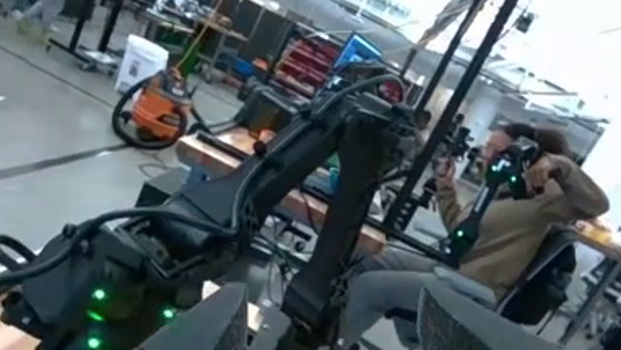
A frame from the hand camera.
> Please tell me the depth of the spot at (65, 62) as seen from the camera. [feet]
18.2 feet
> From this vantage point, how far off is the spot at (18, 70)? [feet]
15.3 feet
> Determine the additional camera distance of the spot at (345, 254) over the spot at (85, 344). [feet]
0.9 feet
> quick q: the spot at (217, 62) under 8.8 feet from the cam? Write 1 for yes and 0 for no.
0
